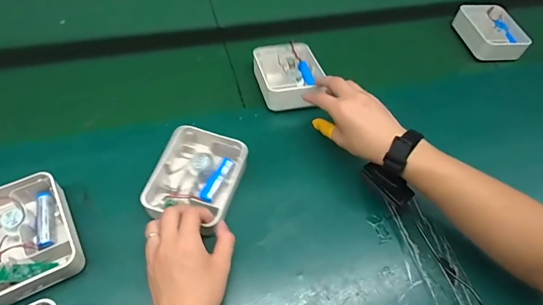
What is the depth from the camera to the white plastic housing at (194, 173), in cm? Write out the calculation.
Edge pixels: (192, 125), (154, 219)
Real size parallel to the image plane ≈ 13.2 cm
Size in pixels = √((192 - 154)² + (219 - 125)²) = 101 px
Focal length ≈ 370 px
Depth = focal length · real size / size in pixels = 370 · 13.2 / 101 = 48.4 cm
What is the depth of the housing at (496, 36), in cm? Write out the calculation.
Edge pixels: (456, 33), (525, 33)
Real size parallel to the image plane ≈ 13.7 cm
Size in pixels = 525 - 456 = 69 px
Depth = focal length · real size / size in pixels = 370 · 13.7 / 69 = 73.5 cm
